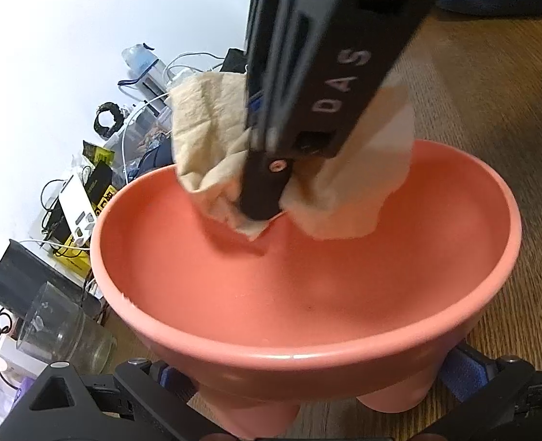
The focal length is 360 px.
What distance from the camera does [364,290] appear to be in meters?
0.150

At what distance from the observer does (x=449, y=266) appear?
0.408 feet

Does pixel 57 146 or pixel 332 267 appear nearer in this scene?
pixel 332 267

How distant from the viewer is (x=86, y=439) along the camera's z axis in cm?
5.3

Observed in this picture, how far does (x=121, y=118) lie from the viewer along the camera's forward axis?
33.86 inches

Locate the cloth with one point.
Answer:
(344,193)

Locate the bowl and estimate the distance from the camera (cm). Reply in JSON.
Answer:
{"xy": [306, 270], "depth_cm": 16.3}

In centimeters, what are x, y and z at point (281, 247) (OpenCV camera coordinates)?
(0.5, 1.3, 17.1)

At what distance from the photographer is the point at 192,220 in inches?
6.45

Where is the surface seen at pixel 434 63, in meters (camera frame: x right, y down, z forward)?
(0.155, -0.161, 0.308)

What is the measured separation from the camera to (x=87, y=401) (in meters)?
0.070

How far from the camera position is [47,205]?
72.9 cm

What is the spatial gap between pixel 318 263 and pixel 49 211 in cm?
77.7

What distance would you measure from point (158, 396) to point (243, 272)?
0.289 ft

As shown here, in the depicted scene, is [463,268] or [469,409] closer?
[469,409]

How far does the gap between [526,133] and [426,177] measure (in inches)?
4.29

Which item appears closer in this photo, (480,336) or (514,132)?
(480,336)

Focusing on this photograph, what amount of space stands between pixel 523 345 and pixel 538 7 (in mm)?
330

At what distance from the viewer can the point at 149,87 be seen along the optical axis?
1.004 meters
